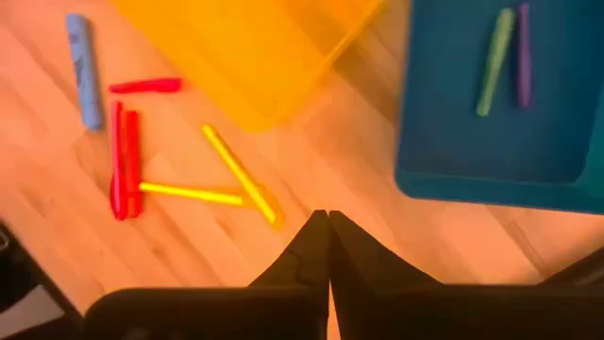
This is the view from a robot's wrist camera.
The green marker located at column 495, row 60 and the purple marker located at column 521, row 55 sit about 2.2 cm from each other.
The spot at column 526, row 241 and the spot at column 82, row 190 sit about 49.3 cm from each other.
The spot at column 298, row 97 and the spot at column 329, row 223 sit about 23.3 cm from each other.
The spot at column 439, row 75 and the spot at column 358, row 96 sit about 7.6 cm from each other.
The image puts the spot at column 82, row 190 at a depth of 36.9 cm.
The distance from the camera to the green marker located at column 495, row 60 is 26.3 cm.
